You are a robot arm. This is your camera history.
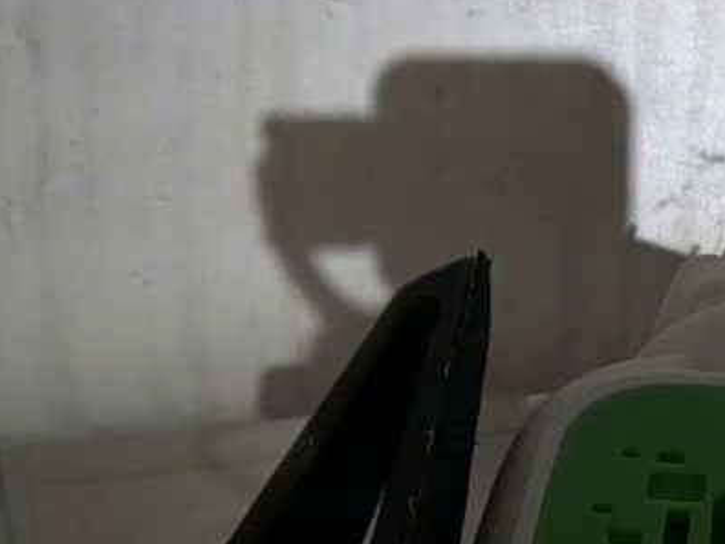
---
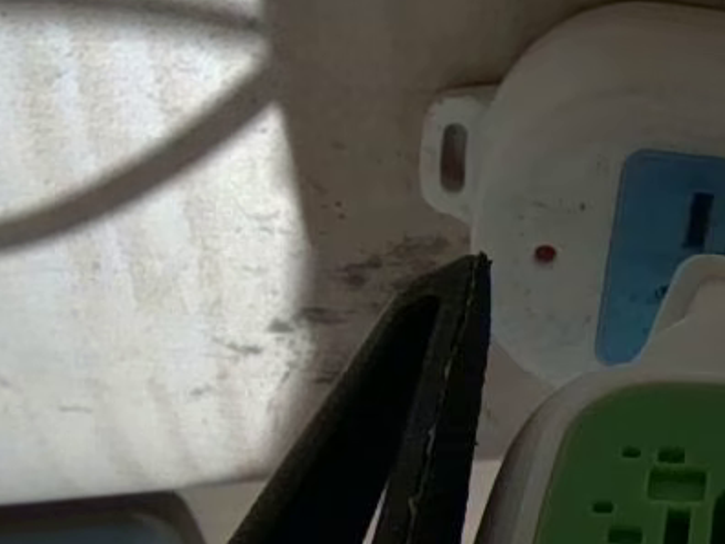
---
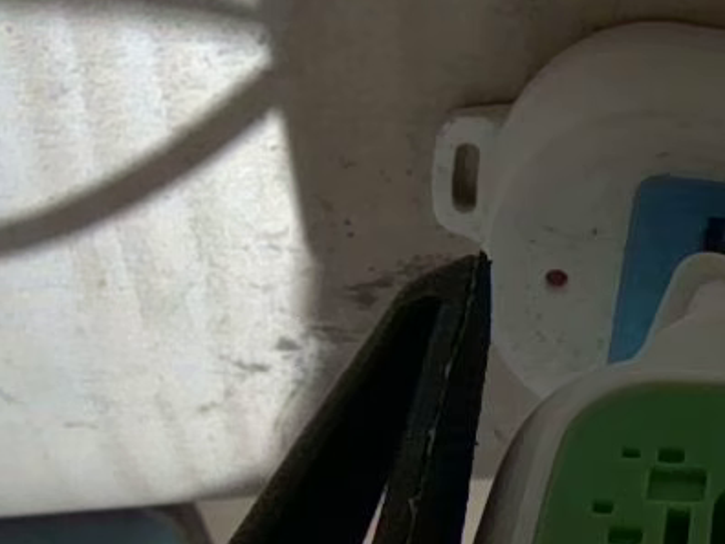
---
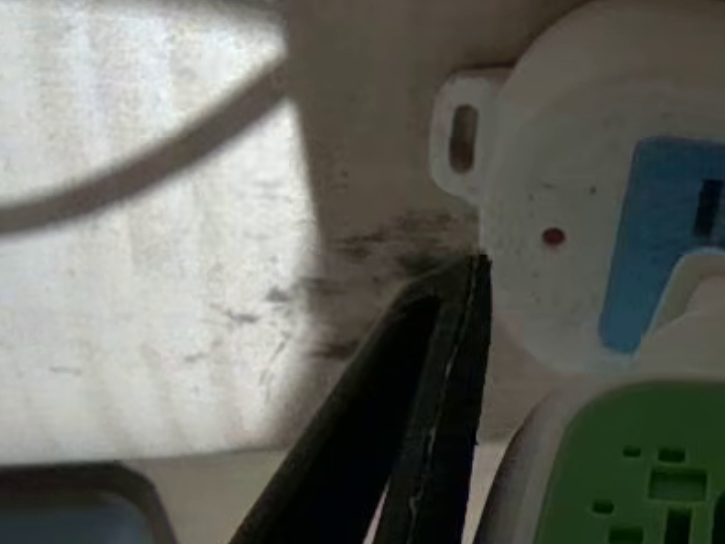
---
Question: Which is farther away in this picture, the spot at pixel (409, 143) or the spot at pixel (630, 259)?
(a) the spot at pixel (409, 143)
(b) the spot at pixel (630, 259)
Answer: (a) the spot at pixel (409, 143)

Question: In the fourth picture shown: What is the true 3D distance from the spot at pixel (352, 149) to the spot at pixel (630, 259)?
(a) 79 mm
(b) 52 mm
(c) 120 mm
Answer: (b) 52 mm

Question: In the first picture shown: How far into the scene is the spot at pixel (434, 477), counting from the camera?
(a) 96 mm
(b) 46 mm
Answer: (a) 96 mm

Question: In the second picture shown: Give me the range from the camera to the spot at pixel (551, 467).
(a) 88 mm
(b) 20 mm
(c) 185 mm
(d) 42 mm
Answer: (a) 88 mm

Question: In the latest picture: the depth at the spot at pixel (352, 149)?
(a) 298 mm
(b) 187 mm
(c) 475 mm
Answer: (b) 187 mm

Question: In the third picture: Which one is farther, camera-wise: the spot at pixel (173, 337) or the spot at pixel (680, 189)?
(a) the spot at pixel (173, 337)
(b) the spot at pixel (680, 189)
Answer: (a) the spot at pixel (173, 337)

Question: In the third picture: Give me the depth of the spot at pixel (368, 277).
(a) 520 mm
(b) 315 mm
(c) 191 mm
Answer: (c) 191 mm

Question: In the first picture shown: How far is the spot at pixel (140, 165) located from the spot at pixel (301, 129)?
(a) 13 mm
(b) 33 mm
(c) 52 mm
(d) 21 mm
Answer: (b) 33 mm

